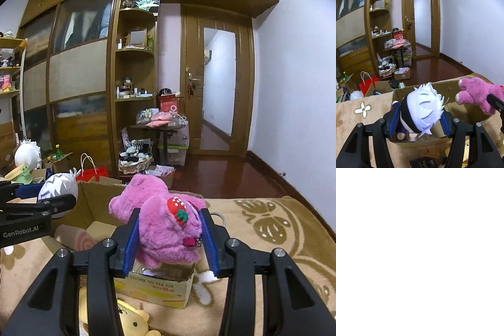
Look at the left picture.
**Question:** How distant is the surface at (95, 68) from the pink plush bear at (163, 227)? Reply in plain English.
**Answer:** That's roughly 1.409 metres.

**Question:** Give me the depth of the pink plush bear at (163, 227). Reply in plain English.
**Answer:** It's roughly 0.096 metres from the lens.

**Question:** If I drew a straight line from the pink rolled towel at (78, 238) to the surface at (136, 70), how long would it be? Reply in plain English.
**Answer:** roughly 1.482 metres

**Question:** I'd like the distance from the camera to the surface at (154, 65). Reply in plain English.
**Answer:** Depth: 1.250 metres.

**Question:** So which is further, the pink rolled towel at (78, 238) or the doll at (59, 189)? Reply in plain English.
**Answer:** The pink rolled towel is more distant.

